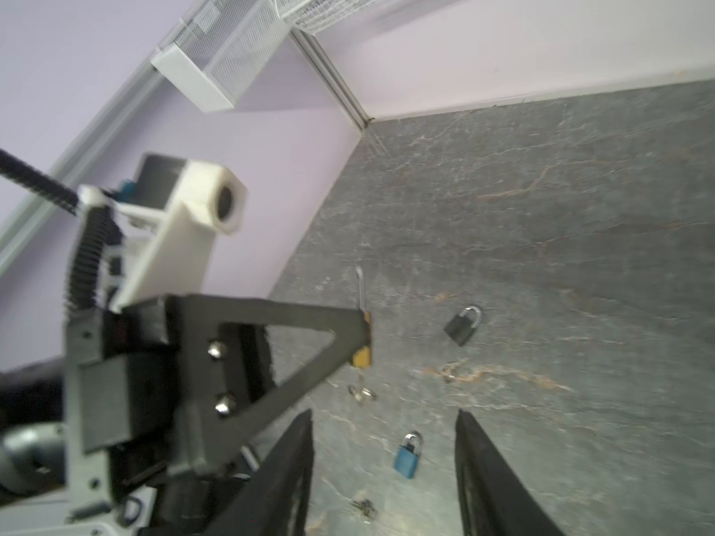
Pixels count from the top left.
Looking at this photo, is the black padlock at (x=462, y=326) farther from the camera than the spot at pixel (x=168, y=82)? nope
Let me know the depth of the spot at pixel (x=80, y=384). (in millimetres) 113 mm
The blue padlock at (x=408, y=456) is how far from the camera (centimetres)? 36.1 cm
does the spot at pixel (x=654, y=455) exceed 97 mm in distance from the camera yep
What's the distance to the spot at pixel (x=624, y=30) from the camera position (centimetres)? 36.9 cm
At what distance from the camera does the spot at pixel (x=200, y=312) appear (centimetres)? 13.6 cm
